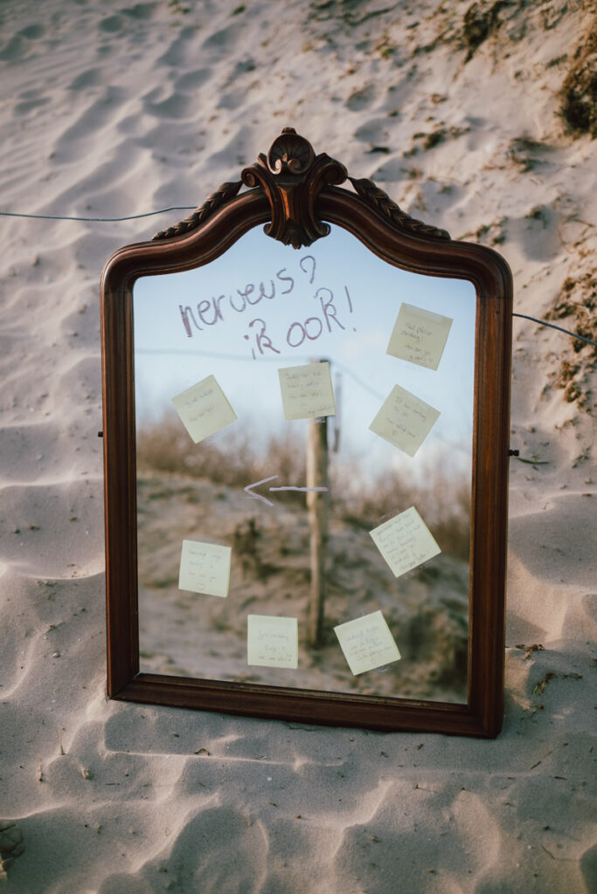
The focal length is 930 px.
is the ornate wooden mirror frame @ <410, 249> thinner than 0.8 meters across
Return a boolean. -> True
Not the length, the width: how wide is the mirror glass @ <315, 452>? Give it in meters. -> 0.50 meters
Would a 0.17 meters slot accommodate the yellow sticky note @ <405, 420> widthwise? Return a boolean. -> True
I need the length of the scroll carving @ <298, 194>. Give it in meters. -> 0.42 meters
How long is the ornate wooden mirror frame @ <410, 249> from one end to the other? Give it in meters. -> 0.87 meters
